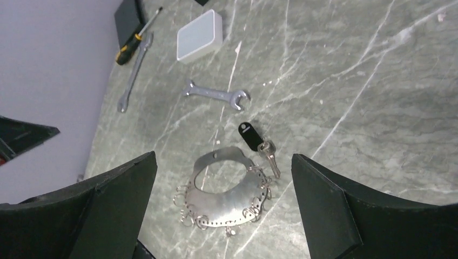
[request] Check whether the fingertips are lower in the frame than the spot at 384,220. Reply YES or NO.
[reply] NO.
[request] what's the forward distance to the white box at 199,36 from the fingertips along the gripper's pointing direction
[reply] Approx. 13.1 inches.
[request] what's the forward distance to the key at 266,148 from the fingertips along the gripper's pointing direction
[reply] Approx. 4.4 inches.
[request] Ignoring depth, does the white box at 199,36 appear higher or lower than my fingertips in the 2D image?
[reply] The white box at 199,36 is higher in the 2D image.
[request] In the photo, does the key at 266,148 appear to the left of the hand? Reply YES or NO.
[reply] NO
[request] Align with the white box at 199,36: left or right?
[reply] I'm going with left.
